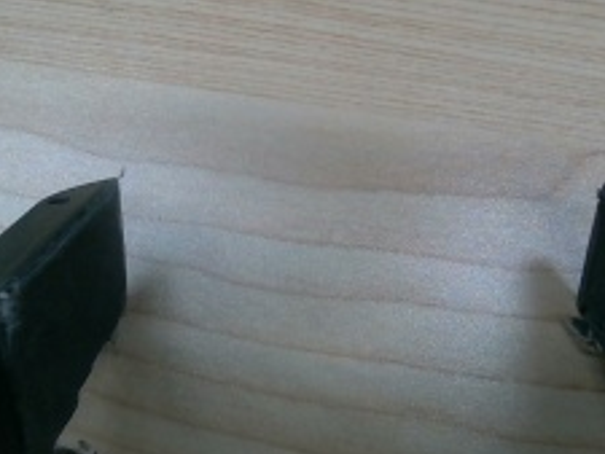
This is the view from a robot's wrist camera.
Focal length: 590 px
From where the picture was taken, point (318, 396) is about 9.6 cm away.
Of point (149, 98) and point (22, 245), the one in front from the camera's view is point (22, 245).
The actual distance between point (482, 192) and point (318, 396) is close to 4.9 cm.
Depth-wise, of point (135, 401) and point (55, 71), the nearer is point (135, 401).
